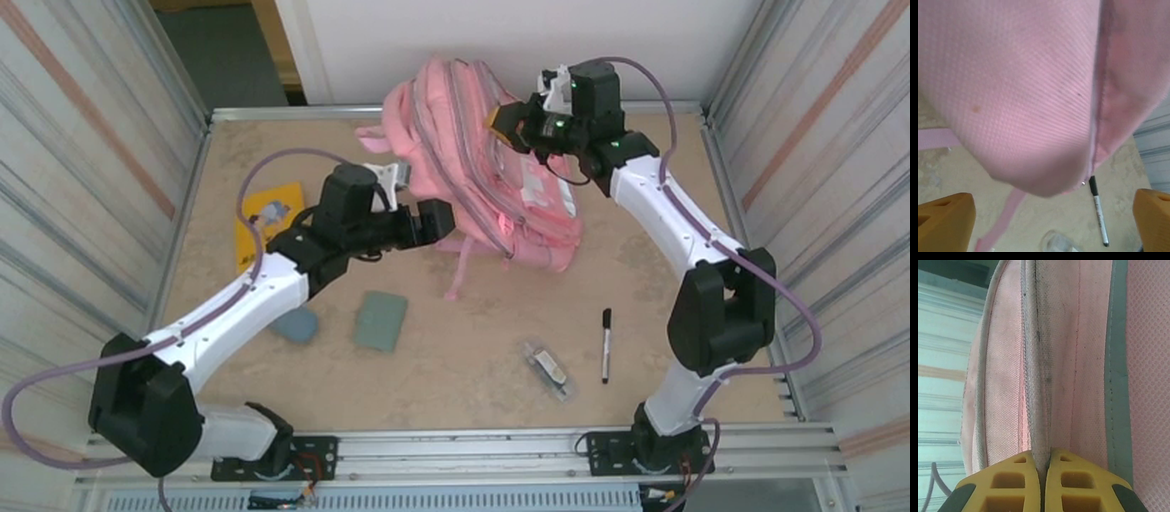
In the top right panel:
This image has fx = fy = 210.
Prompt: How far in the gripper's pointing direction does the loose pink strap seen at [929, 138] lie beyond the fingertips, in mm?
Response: 157 mm

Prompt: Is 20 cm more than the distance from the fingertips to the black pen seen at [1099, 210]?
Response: no

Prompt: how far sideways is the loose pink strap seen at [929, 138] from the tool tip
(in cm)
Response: 16.0 cm left

